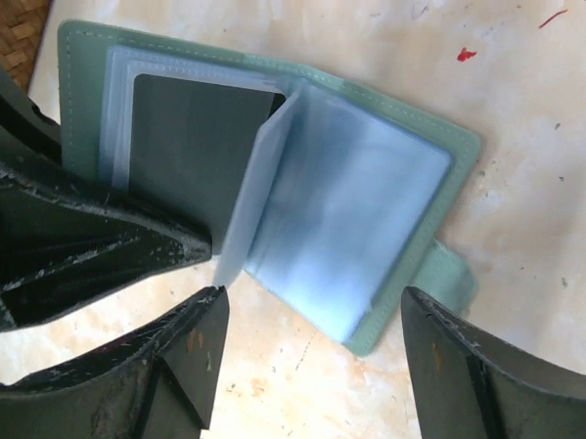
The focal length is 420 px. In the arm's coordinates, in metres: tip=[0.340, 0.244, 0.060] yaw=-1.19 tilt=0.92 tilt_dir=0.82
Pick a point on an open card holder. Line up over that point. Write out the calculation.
Open card holder: at (396, 147)
Where the gripper would land: (360, 279)
Gap right in the picture: about 0.017 m
Gap up in the picture: about 0.056 m
Picture right, in the arm's axes = (cos(yaw), sin(yaw)) = (cos(-1.19), sin(-1.19)) = (0.372, -0.928)
Picture up, in the arm's axes = (-sin(yaw), cos(yaw)) = (0.928, 0.372)
Move = gap right * picture right + gap up * picture up = 0.017 * (0.372, -0.928) + 0.056 * (0.928, 0.372) = (0.058, 0.005) m
Goal = tip + move = (0.340, 0.244) + (0.058, 0.005) = (0.398, 0.249) m
Length of the move = sqrt(0.058^2 + 0.005^2) = 0.058 m
Lined up to begin with (within 0.02 m)? 0.058 >= 0.02, so no
